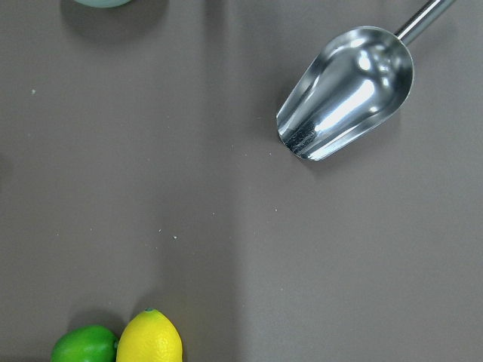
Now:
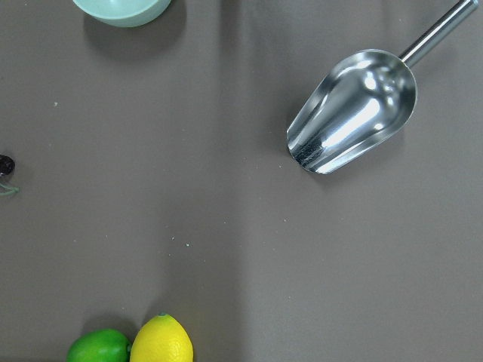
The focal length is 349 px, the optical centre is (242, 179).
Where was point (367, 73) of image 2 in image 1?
[361, 52]
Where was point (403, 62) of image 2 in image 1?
[399, 39]
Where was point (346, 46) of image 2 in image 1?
[338, 24]
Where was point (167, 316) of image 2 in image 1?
[154, 311]
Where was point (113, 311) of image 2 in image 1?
[100, 306]
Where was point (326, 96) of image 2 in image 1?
[318, 77]
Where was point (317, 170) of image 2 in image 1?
[309, 157]
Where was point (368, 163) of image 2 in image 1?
[363, 148]
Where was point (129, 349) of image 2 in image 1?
[116, 346]
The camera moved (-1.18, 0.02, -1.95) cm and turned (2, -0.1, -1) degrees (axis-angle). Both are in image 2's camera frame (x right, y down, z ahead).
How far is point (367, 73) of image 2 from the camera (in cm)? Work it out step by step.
In image 1: (361, 52)
Lens distortion: small
Corrected for the turn = (361, 52) rotated by (-2, 0.1, 1) degrees = (362, 68)
Shift in x = 362 − 367 = -5 px, too small to triangulate
Estimated depth ≈ 38.9 cm
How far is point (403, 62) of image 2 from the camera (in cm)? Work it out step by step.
In image 1: (399, 39)
Lens distortion: small
Corrected for the turn = (399, 39) rotated by (-2, 0.1, 1) degrees = (400, 56)
Shift in y = 56 − 62 = -6 px, too small to triangulate
Estimated depth ≈ 37.2 cm
